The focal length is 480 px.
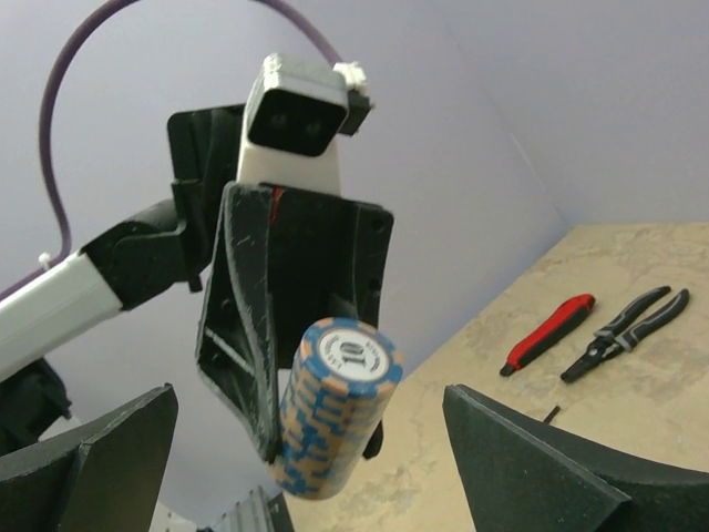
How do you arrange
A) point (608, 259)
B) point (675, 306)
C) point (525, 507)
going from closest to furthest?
point (525, 507), point (675, 306), point (608, 259)

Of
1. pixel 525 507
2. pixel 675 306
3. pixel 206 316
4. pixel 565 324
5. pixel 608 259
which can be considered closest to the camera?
pixel 525 507

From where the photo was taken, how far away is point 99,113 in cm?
68.3

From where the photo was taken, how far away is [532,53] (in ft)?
2.424

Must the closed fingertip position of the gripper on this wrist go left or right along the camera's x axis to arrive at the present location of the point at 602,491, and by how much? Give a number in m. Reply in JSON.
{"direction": "right", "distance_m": 0.048}

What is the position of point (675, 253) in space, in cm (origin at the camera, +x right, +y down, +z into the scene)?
(43.1, -1.7, 67.8)

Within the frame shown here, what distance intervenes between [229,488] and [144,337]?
0.299m

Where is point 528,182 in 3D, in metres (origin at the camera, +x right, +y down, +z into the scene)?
(0.319, -0.154, 0.912)

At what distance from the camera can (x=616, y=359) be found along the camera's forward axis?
57.7cm

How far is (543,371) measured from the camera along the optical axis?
63.5 cm

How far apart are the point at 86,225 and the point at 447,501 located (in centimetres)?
61.7

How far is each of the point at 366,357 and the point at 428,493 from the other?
466 millimetres

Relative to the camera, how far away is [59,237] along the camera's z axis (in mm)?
675

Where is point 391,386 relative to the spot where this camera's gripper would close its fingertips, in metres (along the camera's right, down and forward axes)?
(0.027, 0.005, 0.029)

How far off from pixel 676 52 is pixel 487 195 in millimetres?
356

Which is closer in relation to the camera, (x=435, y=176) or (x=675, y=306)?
(x=675, y=306)

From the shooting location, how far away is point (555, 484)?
0.268ft

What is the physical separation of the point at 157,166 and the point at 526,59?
585 mm

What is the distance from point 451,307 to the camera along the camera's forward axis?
2.890 feet

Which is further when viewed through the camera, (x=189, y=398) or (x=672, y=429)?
(x=189, y=398)

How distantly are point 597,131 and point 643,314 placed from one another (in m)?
0.289

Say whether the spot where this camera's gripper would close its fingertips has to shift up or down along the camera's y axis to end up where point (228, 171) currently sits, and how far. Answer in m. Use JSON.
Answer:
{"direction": "up", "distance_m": 0.098}

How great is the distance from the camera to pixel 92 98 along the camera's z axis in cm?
67.8

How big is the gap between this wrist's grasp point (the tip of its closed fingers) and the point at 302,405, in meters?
0.036

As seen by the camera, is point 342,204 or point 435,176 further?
point 435,176

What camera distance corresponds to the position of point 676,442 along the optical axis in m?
0.448

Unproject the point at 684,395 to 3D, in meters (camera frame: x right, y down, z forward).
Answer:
(0.317, 0.125, 0.484)
